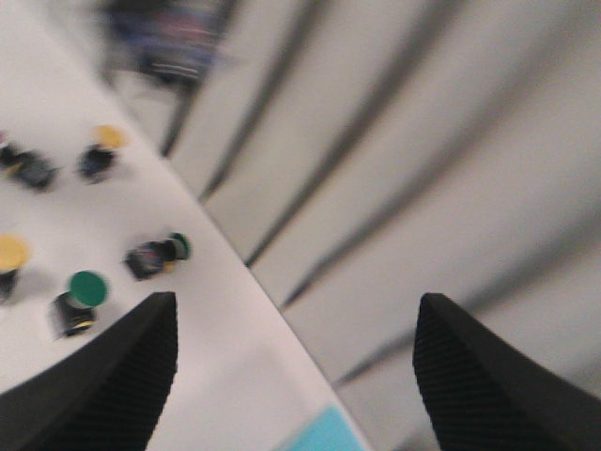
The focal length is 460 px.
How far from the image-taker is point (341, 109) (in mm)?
530

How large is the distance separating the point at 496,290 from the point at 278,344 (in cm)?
29.9

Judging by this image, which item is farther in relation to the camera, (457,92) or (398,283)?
(398,283)

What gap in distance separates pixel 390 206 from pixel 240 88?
9.57 inches

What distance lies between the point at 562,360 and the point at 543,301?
0.260ft

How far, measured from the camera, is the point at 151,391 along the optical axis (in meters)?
0.10

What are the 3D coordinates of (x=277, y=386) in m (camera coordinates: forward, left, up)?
(0.605, 0.026, -0.224)

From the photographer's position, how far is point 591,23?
1.270 ft

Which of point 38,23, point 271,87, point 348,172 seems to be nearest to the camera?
point 348,172

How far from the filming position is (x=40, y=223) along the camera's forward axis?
545mm

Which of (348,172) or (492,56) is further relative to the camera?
(348,172)

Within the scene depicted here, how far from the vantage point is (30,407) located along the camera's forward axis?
0.216 feet

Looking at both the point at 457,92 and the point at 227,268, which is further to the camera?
the point at 227,268

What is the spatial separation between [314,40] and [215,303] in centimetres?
35.6

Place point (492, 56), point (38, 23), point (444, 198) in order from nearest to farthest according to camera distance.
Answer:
1. point (492, 56)
2. point (444, 198)
3. point (38, 23)

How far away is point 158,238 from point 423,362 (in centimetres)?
57.0

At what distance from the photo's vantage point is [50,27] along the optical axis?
2.553 ft

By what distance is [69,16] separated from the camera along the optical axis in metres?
0.75

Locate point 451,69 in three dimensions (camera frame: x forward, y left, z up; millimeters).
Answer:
(441, -146, 138)

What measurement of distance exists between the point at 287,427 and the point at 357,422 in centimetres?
12.5

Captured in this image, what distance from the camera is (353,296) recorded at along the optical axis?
0.59m

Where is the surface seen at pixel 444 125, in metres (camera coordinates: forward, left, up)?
(0.471, -0.149, 0.090)

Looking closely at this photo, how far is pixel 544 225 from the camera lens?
44.4 centimetres
